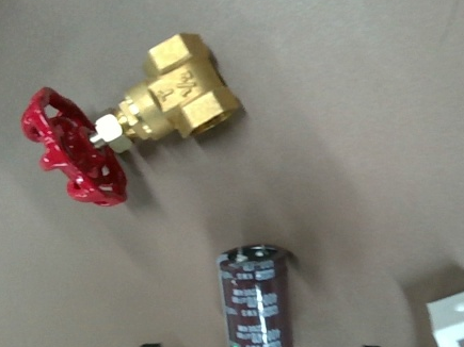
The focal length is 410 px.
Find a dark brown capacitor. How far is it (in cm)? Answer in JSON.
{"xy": [255, 306], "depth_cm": 17.4}
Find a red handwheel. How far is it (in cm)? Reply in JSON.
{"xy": [75, 149], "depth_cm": 15.6}
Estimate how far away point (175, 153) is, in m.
0.189
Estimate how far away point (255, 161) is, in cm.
18.4
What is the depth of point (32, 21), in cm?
18.3
